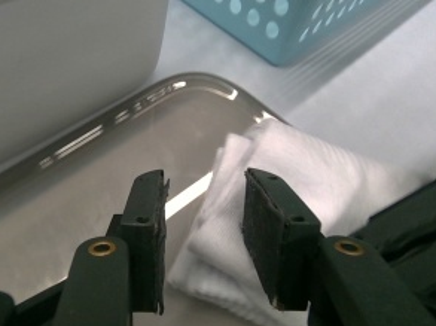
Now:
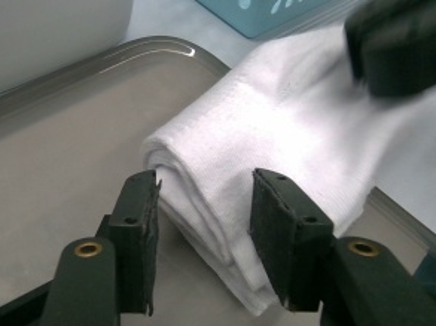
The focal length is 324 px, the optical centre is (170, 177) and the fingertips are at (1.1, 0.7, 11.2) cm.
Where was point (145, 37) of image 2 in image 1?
[173, 75]
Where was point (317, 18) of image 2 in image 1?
[342, 37]
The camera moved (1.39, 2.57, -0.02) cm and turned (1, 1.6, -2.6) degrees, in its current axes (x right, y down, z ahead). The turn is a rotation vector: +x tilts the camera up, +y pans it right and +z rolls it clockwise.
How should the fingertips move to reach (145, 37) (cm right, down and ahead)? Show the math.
Same point in image 1: (173, 75)
Lens distortion: small
With the camera's turn undone = (173, 75) rotated by (-1, -1.6, 2.6) degrees = (168, 81)
Shift in y = 81 - 37 = 44 px
Pixels from centre = 81 - 177 = -96 px
Depth = (focal length * move down - pixels from centre * move ahead) / shift = (324 * 2.57 - (-96) * (-0.02)) / 44 = (832.68 - 1.92) / 44 = 830.76 / 44 = 18.9 cm
Right of the camera = (x - centre x) * depth / focal length = (145 - 170) * 18.9 / 324 = -1.5 cm
Down from the camera = (y - centre y) * depth / focal length = (37 - 177) * 18.9 / 324 = -8.2 cm
Offset = (right, down, depth) - fingertips = (-1.5, -8.2, 18.9) - (1.1, 0.7, 11.2) = (-2.6, -8.9, 7.7) cm
Is that point where the fingertips would close? no
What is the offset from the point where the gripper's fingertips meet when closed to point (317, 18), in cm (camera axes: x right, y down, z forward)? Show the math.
Same point in image 1: (342, 37)
Lens distortion: small
With the camera's turn undone = (342, 37) rotated by (-1, -1.6, 2.6) degrees = (335, 53)
Shift in y = 53 - 18 = 35 px
Pixels from centre = 53 - 177 = -124 px
Depth = (focal length * move down - pixels from centre * move ahead) / shift = (324 * 2.57 - (-124) * (-0.02)) / 35 = (832.68 - 2.48) / 35 = 830.2 / 35 = 23.7 cm
Right of the camera ≈ 10.9 cm
Down from the camera ≈ -11.8 cm
Offset = (right, down, depth) - fingertips = (10.9, -11.8, 23.7) - (1.1, 0.7, 11.2) = (9.8, -12.5, 12.5) cm
Is that point where the fingertips would close? no
